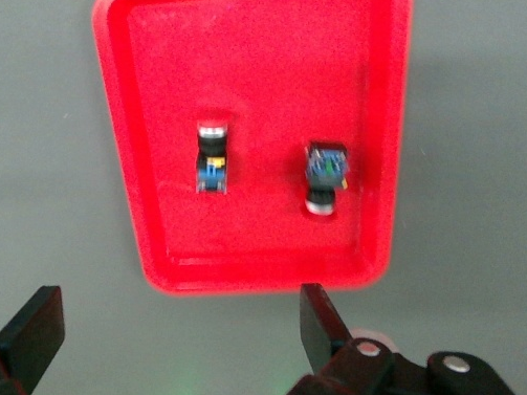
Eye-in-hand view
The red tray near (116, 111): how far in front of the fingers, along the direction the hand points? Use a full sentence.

The axial distance from the jaws to the red tray near (116, 111) is 23.0 centimetres.

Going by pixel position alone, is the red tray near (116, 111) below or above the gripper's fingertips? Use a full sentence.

In the picture, the red tray near (116, 111) is above the gripper's fingertips.

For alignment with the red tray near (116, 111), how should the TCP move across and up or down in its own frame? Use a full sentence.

To center the red tray near (116, 111) on the tool axis, the gripper moves 7.7 centimetres to the left and 8.6 centimetres up.

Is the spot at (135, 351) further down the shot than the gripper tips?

Yes.

